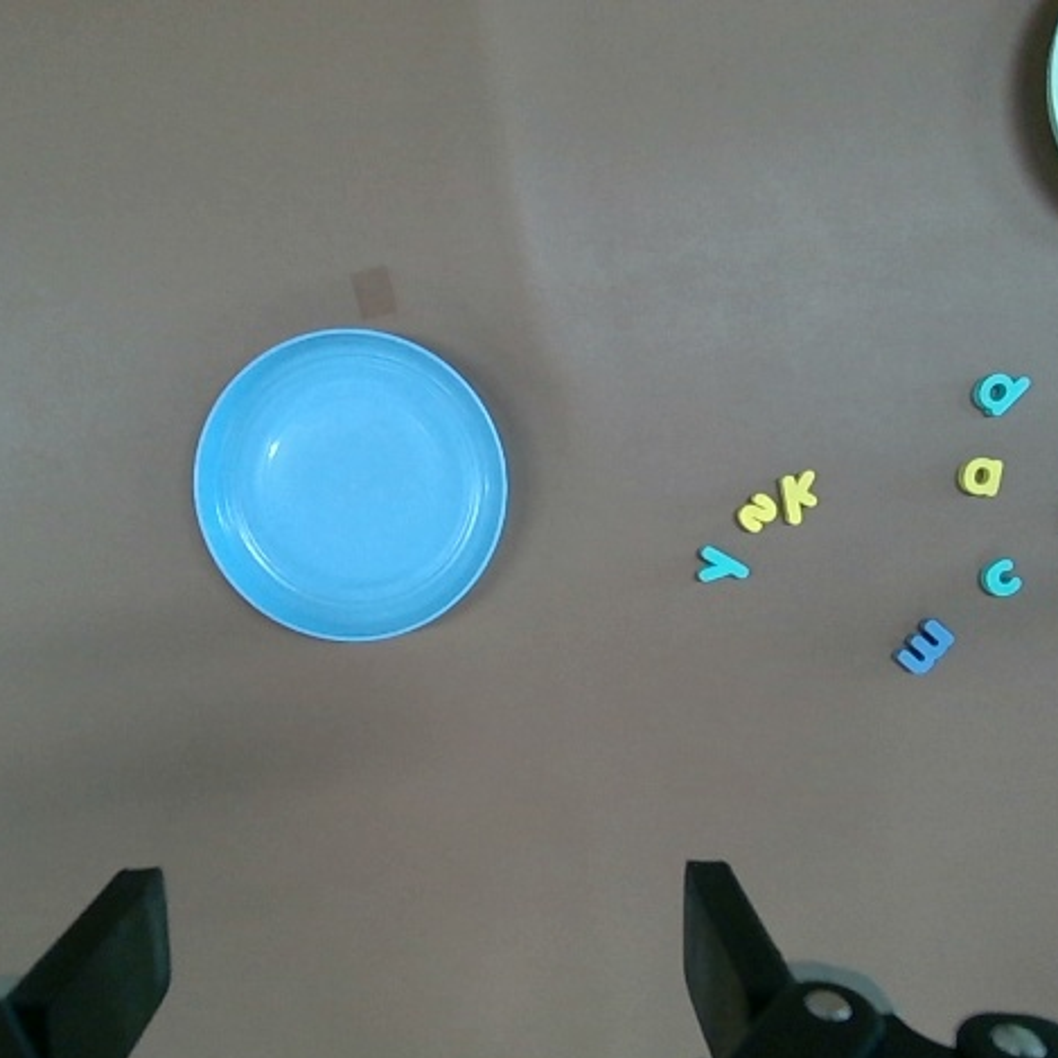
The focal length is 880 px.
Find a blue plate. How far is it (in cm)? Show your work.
Pixel: (350, 483)
Opposite edges: (239, 373), (463, 597)
Apparent size = √((463 − 239)² + (597 − 373)²) = 317 px
Actual size ≈ 19.8 cm
Depth = focal length × actual size / apparent size = 880 × 19.8 / 317 = 55.0 cm
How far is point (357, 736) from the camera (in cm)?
60.3
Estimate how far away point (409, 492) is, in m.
0.573
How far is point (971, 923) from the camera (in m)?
0.633
